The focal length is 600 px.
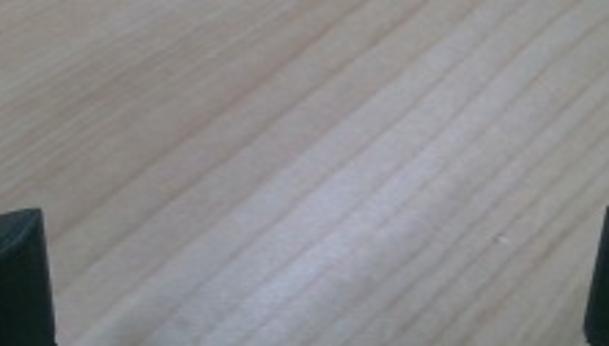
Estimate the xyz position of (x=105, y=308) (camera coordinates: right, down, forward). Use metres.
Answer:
(-0.042, 0.029, 0.122)

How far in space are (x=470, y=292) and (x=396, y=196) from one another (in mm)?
26

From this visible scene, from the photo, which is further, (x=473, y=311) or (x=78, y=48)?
(x=78, y=48)

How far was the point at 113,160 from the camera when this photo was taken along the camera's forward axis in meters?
0.138

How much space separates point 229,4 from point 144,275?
0.253 feet

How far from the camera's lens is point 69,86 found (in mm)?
146

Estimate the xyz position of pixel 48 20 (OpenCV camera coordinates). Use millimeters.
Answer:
(-69, -41, 155)

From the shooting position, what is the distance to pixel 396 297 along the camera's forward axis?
12.8cm

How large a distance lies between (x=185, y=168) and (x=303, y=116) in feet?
0.103

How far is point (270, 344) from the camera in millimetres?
121

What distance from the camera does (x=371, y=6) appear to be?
6.40 inches

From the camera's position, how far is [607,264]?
9.1cm

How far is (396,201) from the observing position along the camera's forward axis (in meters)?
0.138

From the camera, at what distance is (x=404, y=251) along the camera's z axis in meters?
0.132

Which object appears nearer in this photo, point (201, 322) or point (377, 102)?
point (201, 322)

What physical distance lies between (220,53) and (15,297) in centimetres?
9.3

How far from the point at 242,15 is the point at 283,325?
83mm

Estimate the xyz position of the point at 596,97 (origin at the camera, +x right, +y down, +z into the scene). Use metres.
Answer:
(0.072, -0.018, 0.154)

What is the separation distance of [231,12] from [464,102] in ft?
0.212

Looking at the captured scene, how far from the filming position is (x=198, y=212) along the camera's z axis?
133 millimetres
